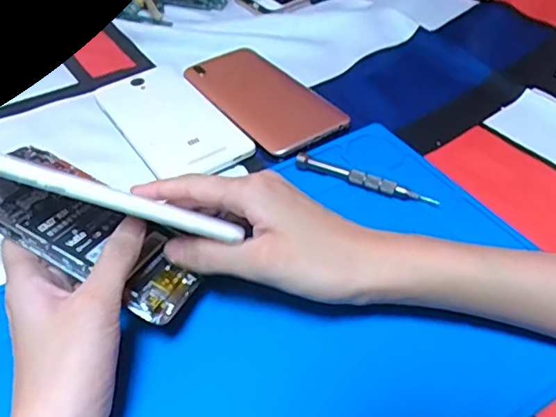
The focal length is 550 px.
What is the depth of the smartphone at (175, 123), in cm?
44.8
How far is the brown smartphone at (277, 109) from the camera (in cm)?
46.9
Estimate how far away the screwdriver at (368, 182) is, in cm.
39.0
